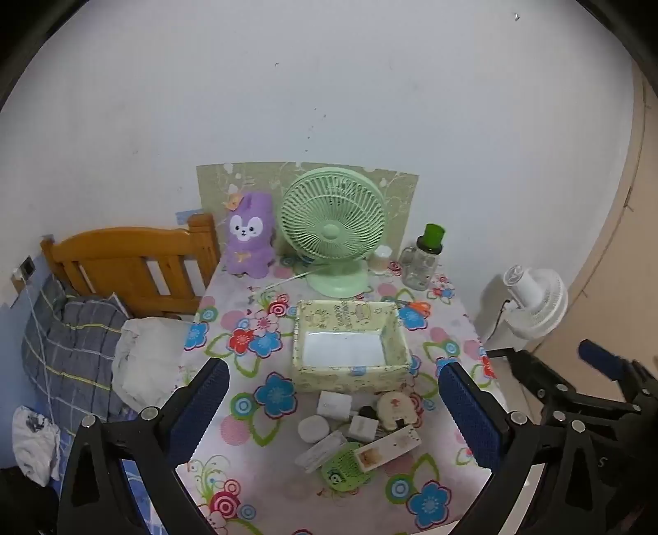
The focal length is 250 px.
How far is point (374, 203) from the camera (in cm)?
43.6
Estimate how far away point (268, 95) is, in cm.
44.6
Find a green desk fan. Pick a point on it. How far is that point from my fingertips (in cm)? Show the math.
Where the fingertips would meet: pixel (331, 354), depth ≈ 13.1 cm
Green desk fan: pixel (332, 218), depth ≈ 44.9 cm
Ahead = object depth − fingertip depth = 44.9 − 13.1 = 31.8 cm
Right of the fingertips ≈ 0.1 cm
Down from the fingertips ≈ -16.1 cm
Straight-line distance = √(ahead² + right² + down²) = √(31.8² + 0.1² + (-16.1)²) = 35.6 cm
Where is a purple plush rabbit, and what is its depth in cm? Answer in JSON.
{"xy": [250, 251], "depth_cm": 61.8}
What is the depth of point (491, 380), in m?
0.476
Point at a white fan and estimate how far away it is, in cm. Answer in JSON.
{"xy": [538, 292], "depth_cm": 67.7}
